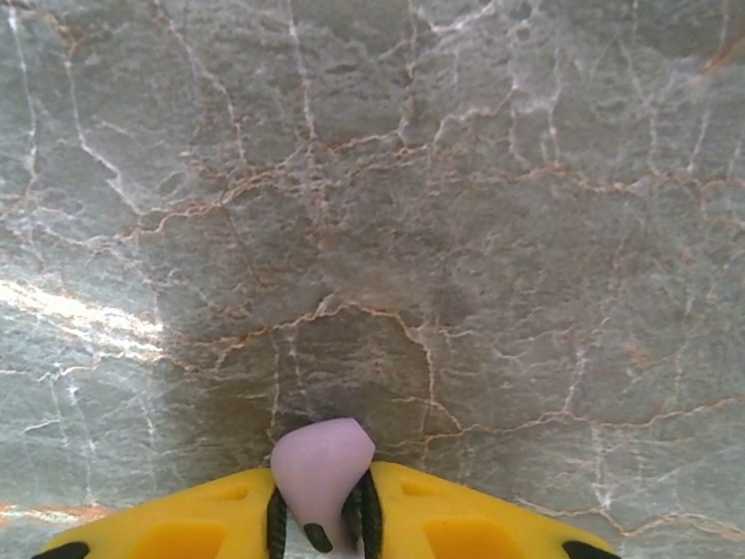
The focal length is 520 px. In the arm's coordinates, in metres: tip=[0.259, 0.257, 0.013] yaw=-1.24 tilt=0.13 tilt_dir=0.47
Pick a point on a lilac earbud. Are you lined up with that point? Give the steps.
Lilac earbud: pixel (321, 464)
Going straight down, the gripper lands at: (325, 483)
Gap right in the image ≈ -0.001 m
Gap up in the image ≈ 0.010 m
Image right, in the arm's axes = (cos(yaw), sin(yaw)) = (cos(-1.24), sin(-1.24)) = (0.325, -0.946)
Image up, in the arm's axes = (-sin(yaw), cos(yaw)) = (0.946, 0.325)
Move = gap right · image right + gap up · image up = -0.001 · (0.325, -0.946) + 0.010 · (0.946, 0.325) = (0.009, 0.004) m
Target = tip + move = (0.259, 0.257) + (0.009, 0.004) = (0.268, 0.261) m
Distance to move = √(0.009² + 0.004²) = 0.010 m
Lined up (within 0.02 m)? 0.010 < 0.02, so yes
